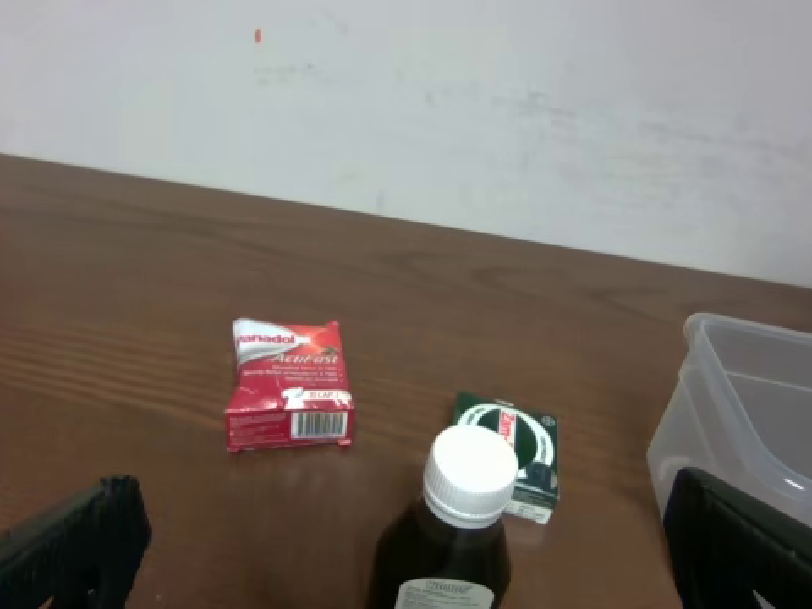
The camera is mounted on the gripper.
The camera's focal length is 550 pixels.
**Tell me the width of the white cap at (469, 474) in the real world.
[A] 0.050 metres [B] 0.091 metres [C] 0.028 metres [D] 0.015 metres**
[C] 0.028 metres

**Depth comparison between the bottle at (444, 552) and the green Zam-Buk box at (530, 430): which is farther?
[A] the bottle [B] the green Zam-Buk box**
[B] the green Zam-Buk box

**So how far away from us is the white cap at (469, 474) in this picture?
[A] 0.124 metres [B] 0.175 metres [C] 0.248 metres**
[B] 0.175 metres

